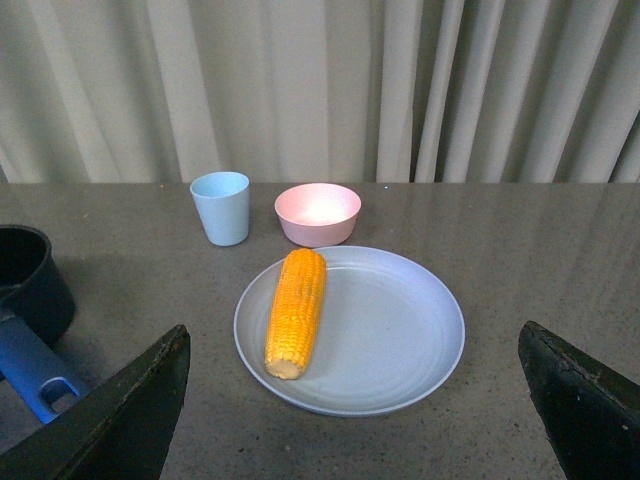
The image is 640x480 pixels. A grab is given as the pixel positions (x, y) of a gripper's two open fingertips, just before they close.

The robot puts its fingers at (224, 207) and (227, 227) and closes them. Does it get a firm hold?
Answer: Yes

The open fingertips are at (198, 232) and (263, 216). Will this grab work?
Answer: No

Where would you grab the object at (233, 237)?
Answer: [[192, 219], [259, 207]]

